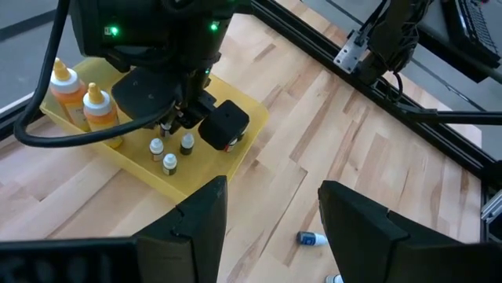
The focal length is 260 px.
Tell me how much farther the gripper must advance to line up with the small white-capped bottle at (155,144). Tell me briefly.
221 millimeters or so.
How much more must the gripper move forward for its fingers to be level with the yellow tray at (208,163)? Tell me briefly.
About 265 millimeters.
Figure out whether the white cap at (169,161) lies left or right of the hand. Tell me briefly.
The white cap at (169,161)? left.
Gripper needs to face the bigger orange bottle at (68,89). What's the shift across and up/down? Answer in a sentence.
The offset is 222 millimeters left and 16 millimeters up.
